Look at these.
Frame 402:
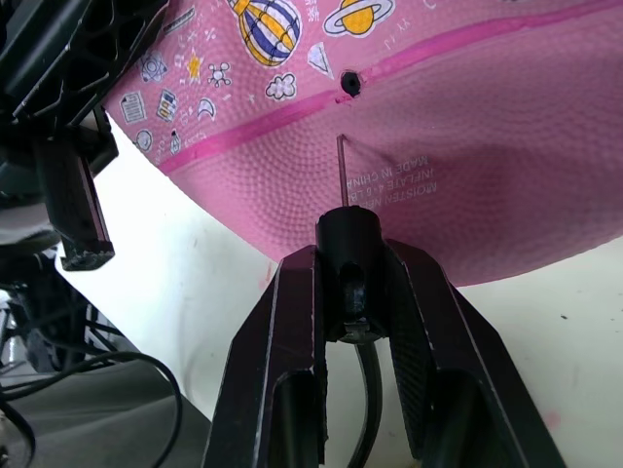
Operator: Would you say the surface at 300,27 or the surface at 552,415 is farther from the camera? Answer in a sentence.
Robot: The surface at 552,415 is further away.
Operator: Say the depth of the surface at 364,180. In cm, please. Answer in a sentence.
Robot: The depth is 11.2 cm.
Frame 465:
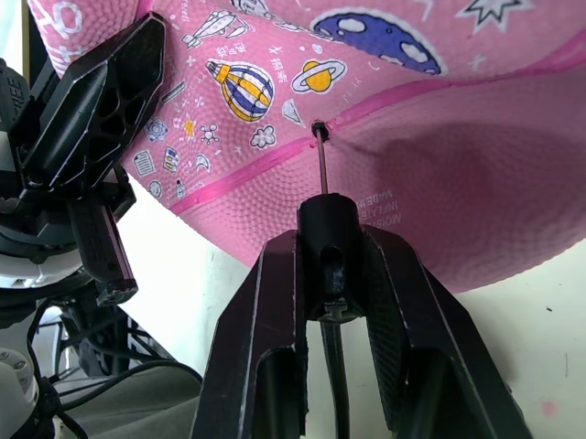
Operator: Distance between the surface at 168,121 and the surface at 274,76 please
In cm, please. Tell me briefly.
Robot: Somewhere around 4.7 cm.
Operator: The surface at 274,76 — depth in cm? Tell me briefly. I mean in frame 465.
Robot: Somewhere near 11.7 cm.
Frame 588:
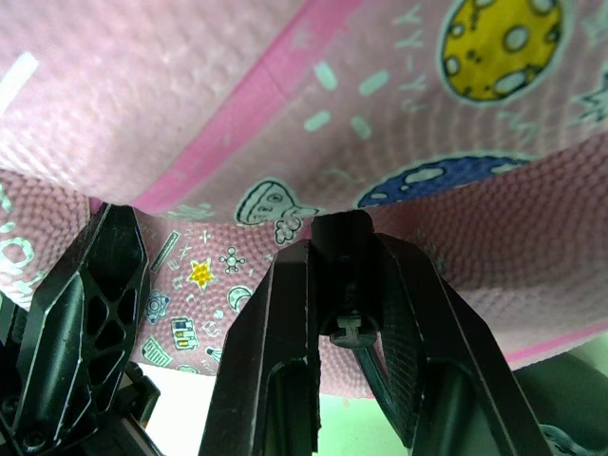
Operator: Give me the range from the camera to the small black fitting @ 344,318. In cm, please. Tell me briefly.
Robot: Roughly 8.7 cm.
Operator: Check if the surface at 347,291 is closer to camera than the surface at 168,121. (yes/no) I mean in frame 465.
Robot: yes
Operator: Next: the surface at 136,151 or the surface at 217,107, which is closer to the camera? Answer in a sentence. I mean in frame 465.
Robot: That's the surface at 217,107.
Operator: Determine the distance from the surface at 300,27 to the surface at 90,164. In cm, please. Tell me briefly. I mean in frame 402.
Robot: 9.2 cm
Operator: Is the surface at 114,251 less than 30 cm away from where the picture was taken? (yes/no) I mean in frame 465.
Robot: yes
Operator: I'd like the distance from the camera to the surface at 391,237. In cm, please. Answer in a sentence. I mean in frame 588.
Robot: It's about 9.0 cm away.
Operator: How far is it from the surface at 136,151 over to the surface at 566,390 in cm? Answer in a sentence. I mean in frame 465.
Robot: The distance is about 19.7 cm.
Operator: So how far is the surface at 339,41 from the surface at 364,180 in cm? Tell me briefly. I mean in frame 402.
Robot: 3.9 cm or so.
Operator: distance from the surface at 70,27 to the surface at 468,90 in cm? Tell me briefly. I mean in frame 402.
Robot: Around 9.9 cm.
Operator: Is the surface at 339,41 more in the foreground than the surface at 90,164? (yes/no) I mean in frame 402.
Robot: yes
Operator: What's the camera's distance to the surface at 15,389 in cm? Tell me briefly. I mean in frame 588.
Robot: About 10.4 cm from the camera.
